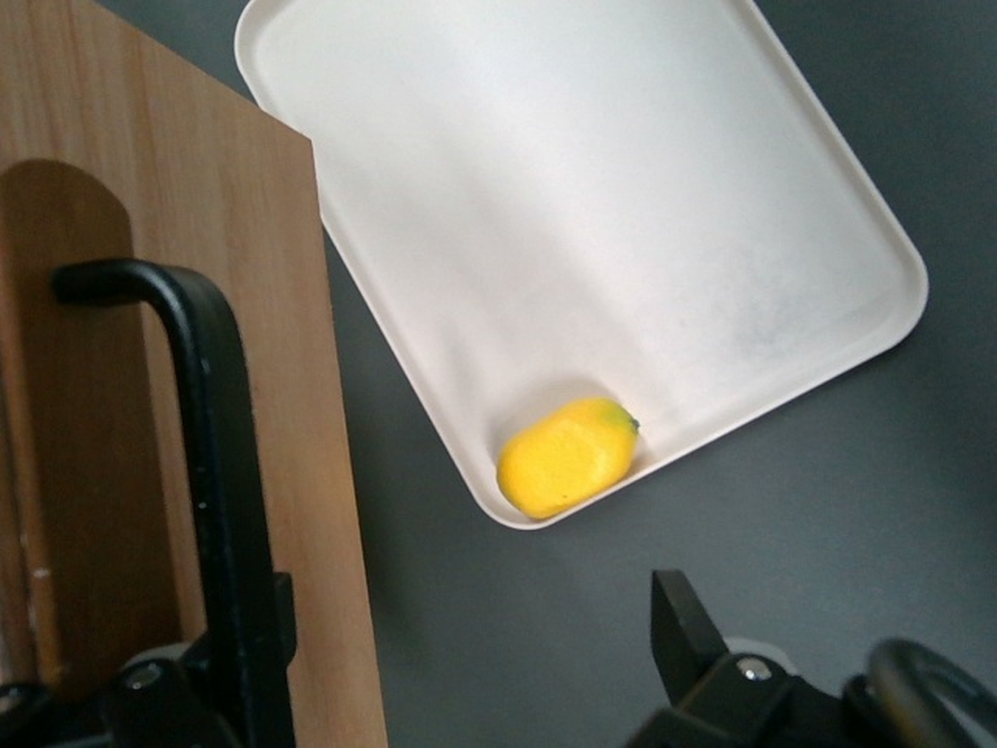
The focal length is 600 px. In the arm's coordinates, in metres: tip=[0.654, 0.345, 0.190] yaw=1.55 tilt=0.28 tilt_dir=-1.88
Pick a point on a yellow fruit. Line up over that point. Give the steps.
Yellow fruit: at (563, 460)
Spot straight below the gripper: (572, 463)
Gap right in the image: about -0.005 m
Gap up in the image: about 0.001 m
Image right, in the arm's axes = (cos(yaw), sin(yaw)) = (cos(1.55), sin(1.55)) = (0.021, 1.000)
Image up, in the arm's axes = (-sin(yaw), cos(yaw)) = (-1.000, 0.021)
Move = gap right * image right + gap up * image up = -0.005 * (0.021, 1.000) + 0.001 * (-1.000, 0.021) = (-0.001, -0.005) m
Target = tip + move = (0.654, 0.345) + (-0.001, -0.005) = (0.653, 0.340) m
Length of the move = sqrt((-0.001)^2 + (-0.005)^2) = 0.005 m
Lined up to begin with (within 0.02 m)? 0.005 < 0.02, so yes
